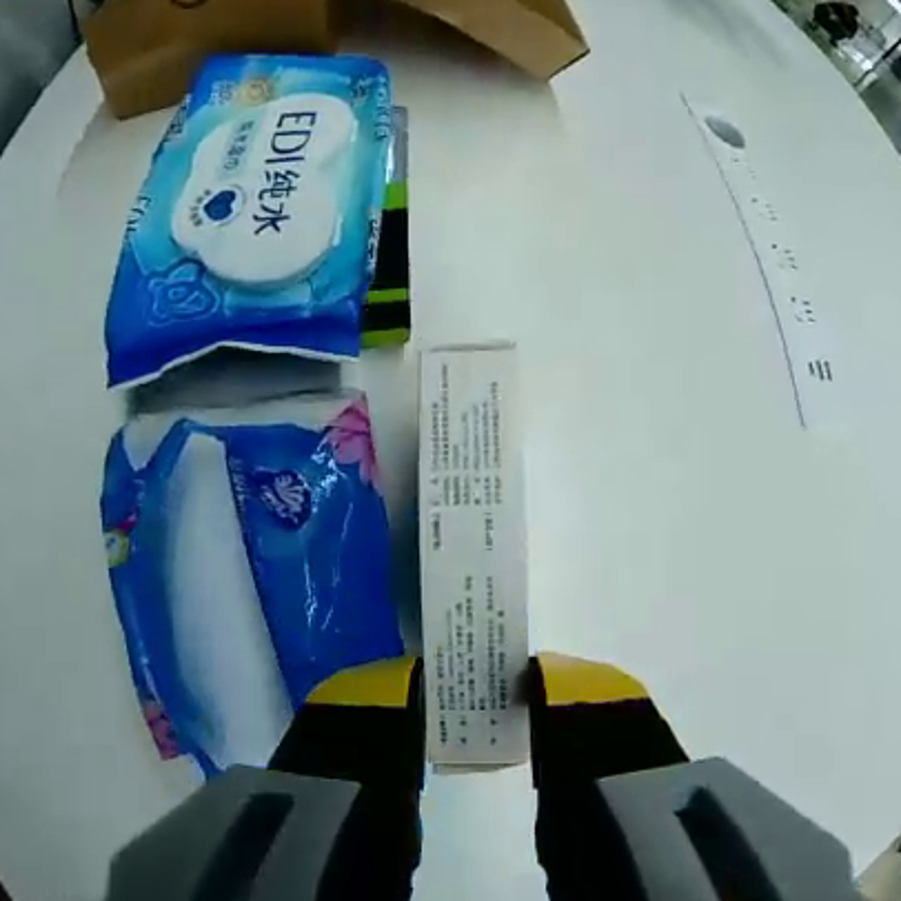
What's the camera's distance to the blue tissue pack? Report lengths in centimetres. 10.9
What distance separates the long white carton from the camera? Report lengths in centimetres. 12.3
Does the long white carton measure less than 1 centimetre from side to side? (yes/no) No
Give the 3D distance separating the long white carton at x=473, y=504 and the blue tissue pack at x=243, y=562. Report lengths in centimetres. 6.4
